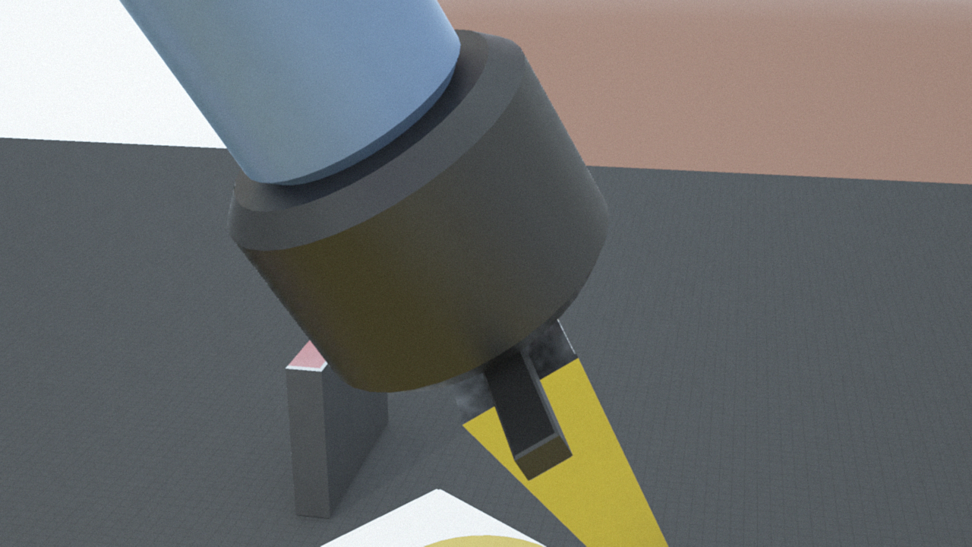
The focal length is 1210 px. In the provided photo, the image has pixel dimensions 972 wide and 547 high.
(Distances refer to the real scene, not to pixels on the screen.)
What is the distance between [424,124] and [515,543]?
4.146 feet

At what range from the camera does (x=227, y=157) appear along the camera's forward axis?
488.6cm

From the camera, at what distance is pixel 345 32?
19.4 cm

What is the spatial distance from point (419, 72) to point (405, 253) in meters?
0.030

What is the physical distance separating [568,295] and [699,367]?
9.286ft

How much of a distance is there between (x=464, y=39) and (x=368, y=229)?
48 mm

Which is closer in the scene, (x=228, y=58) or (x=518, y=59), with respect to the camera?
(x=228, y=58)

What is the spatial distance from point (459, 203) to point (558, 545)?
2131mm

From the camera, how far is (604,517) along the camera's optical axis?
0.255 metres

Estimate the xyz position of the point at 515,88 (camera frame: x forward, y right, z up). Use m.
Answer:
(0.210, 0.005, 0.032)

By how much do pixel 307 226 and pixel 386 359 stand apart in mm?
30

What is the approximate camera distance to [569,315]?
10.857 feet

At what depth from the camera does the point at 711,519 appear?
234.4 centimetres

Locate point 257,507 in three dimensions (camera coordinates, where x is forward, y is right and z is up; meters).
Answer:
(2.393, -0.452, -0.462)

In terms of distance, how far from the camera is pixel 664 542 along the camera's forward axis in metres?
0.267

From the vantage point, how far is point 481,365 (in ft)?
0.710

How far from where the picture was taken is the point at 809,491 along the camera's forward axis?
243.7 cm

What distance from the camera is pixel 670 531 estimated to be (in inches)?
90.75

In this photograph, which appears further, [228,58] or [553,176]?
[553,176]

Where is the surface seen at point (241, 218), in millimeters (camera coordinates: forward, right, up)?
(218, -44, 10)
